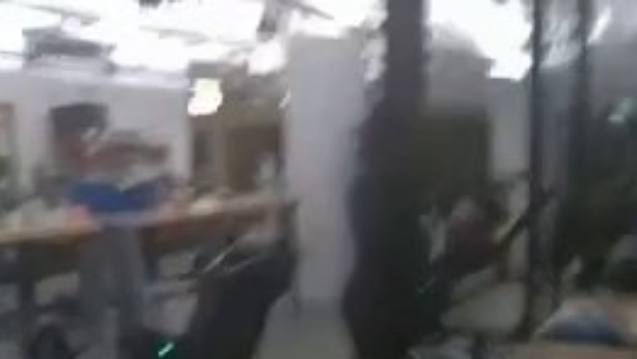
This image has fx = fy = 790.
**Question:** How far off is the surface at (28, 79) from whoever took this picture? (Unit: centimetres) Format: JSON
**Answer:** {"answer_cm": 425.4}

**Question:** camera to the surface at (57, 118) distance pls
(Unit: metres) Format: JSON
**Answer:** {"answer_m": 4.323}

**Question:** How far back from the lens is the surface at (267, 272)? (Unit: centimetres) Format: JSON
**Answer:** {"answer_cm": 99.2}

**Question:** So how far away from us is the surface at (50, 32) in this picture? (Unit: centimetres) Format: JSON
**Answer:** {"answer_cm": 430.0}

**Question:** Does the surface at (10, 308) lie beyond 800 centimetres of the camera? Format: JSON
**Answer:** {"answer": false}

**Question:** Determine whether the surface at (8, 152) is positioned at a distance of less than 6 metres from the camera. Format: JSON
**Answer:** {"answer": true}

